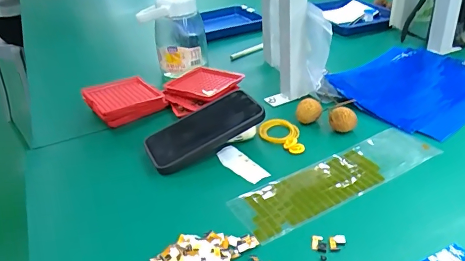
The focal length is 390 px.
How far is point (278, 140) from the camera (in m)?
0.548
